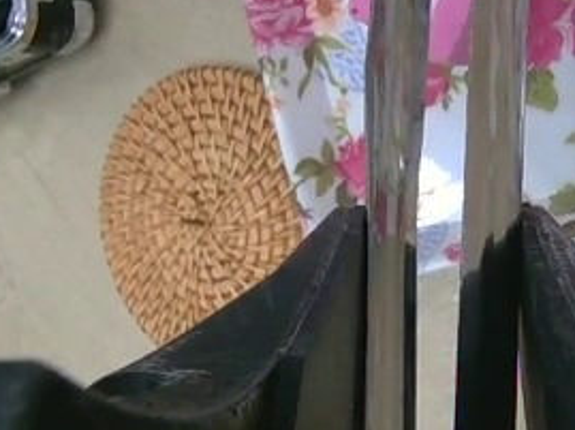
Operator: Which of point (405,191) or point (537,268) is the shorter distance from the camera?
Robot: Looks like point (537,268).
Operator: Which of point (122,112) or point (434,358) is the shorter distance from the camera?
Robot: Looks like point (434,358).
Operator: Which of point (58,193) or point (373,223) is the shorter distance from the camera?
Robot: Looks like point (373,223).
